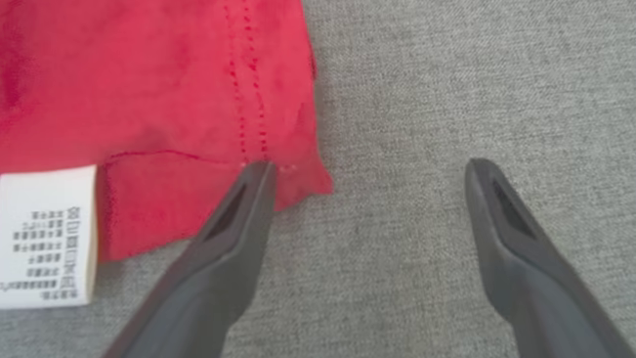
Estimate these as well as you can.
Prompt: depth of the white care label at column 42, row 236
Use inches. Use a full sentence.
Response: Measured from the camera, the white care label at column 42, row 236 is 4.8 in away.

Prompt: How far does the white care label at column 42, row 236 sit from the surface at column 420, row 190 in inches? Use a full sentence.
Response: distance from the surface at column 420, row 190 to the white care label at column 42, row 236 is roughly 3.7 in

Prompt: What's the depth of the surface at column 420, row 190 in this frame in inches? Use a full sentence.
Response: The distance between the lens and the surface at column 420, row 190 is 5.0 in.

Prompt: How far does the camera sit from the surface at column 307, row 281 in inches? Use a full sentence.
Response: The surface at column 307, row 281 appears at a camera distance of 4.9 in.

Prompt: Work out how far the surface at column 307, row 281 is from the surface at column 269, row 126. Use inches. Use a full sentence.
Response: Measured point to point, the surface at column 307, row 281 and the surface at column 269, row 126 are 1.6 in apart.

